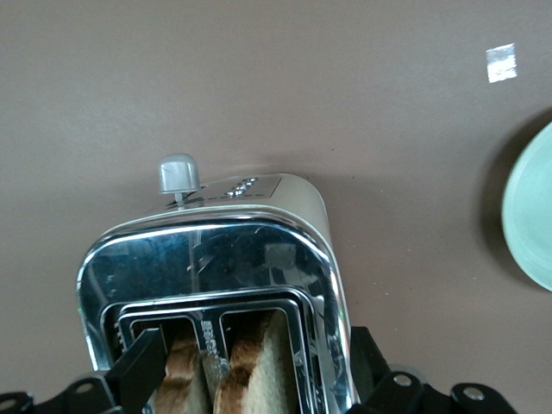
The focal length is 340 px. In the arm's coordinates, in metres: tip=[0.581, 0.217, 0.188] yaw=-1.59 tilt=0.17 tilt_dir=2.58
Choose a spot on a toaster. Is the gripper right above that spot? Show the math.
Toaster: at (240, 245)
Spot straight below the gripper: (264, 311)
Error right in the picture ≈ -0.010 m
Error up in the picture ≈ 0.043 m
Picture right, in the arm's axes = (cos(yaw), sin(yaw)) = (cos(-1.59), sin(-1.59)) = (-0.019, -1.000)
Picture up, in the arm's axes = (-sin(yaw), cos(yaw)) = (1.000, -0.019)
Move = error right × picture right + error up × picture up = -0.010 × (-0.019, -1.000) + 0.043 × (1.000, -0.019) = (0.043, 0.009) m
New position = tip + move = (0.581, 0.217) + (0.043, 0.009) = (0.624, 0.226) m
Distance to move = √(0.043² + 0.009²) = 0.044 m
Lined up (within 0.02 m)? 0.044 ≥ 0.02, so no
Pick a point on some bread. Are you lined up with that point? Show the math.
Bread: at (260, 384)
Spot straight below the gripper: (264, 311)
Error right in the picture ≈ -0.001 m
Error up in the picture ≈ -0.036 m
Picture right, in the arm's axes = (cos(yaw), sin(yaw)) = (cos(-1.59), sin(-1.59)) = (-0.019, -1.000)
Picture up, in the arm's axes = (-sin(yaw), cos(yaw)) = (1.000, -0.019)
Move = error right × picture right + error up × picture up = -0.001 × (-0.019, -1.000) + (-0.036) × (1.000, -0.019) = (-0.036, 0.002) m
New position = tip + move = (0.581, 0.217) + (-0.036, 0.002) = (0.545, 0.219) m
Distance to move = √((-0.036)² + 0.002²) = 0.036 m
Lined up (within 0.02 m)? 0.036 ≥ 0.02, so no
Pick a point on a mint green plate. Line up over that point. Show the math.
Mint green plate: at (528, 194)
Spot straight below the gripper: (264, 311)
Error right in the picture ≈ 0.236 m
Error up in the picture ≈ 0.036 m
Picture right, in the arm's axes = (cos(yaw), sin(yaw)) = (cos(-1.59), sin(-1.59)) = (-0.019, -1.000)
Picture up, in the arm's axes = (-sin(yaw), cos(yaw)) = (1.000, -0.019)
Move = error right × picture right + error up × picture up = 0.236 × (-0.019, -1.000) + 0.036 × (1.000, -0.019) = (0.032, -0.237) m
New position = tip + move = (0.581, 0.217) + (0.032, -0.237) = (0.613, -0.020) m
Distance to move = √(0.032² + (-0.237)²) = 0.239 m
Lined up before the move (within 0.02 m)? 0.239 ≥ 0.02, so no
